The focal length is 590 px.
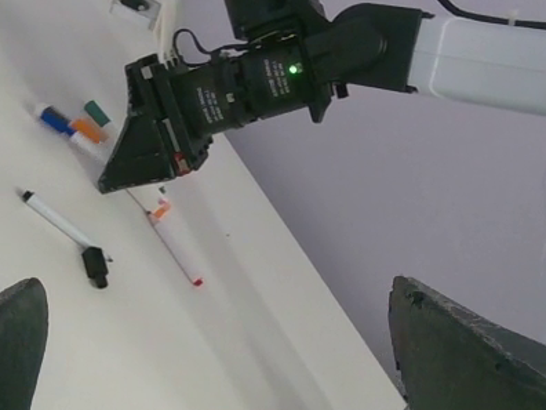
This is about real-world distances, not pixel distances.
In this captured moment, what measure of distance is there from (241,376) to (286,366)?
8.3 centimetres

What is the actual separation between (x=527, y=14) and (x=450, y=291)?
36.1cm

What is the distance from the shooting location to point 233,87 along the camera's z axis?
0.47 m

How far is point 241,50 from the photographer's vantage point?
0.51 meters

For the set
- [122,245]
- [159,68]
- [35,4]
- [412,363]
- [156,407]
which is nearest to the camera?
[412,363]

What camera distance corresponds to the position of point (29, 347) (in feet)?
0.42

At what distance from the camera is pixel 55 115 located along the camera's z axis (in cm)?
52.3

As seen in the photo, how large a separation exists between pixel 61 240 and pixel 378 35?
277mm

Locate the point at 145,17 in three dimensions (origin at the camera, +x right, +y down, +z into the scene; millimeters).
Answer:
(-102, -149, 467)

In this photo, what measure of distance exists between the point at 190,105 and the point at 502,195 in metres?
0.47

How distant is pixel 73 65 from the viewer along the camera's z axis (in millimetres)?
636

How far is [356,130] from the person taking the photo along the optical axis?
849 millimetres

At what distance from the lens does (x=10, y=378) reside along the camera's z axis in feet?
0.39

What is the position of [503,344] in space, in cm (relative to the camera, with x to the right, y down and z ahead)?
(3.8, 2.3, 10.1)

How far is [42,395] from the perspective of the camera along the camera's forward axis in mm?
341

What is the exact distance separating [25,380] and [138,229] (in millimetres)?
413

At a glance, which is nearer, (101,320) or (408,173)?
(101,320)

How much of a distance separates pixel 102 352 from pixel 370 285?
1.675 ft

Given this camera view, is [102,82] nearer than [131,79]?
No

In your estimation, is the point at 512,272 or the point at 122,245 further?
the point at 512,272

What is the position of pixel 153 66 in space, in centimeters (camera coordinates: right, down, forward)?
(-9.5, -10.9, 46.4)

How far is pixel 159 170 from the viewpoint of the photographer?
1.654ft

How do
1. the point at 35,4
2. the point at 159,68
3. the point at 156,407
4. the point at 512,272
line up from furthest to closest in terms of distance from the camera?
the point at 512,272 → the point at 35,4 → the point at 159,68 → the point at 156,407
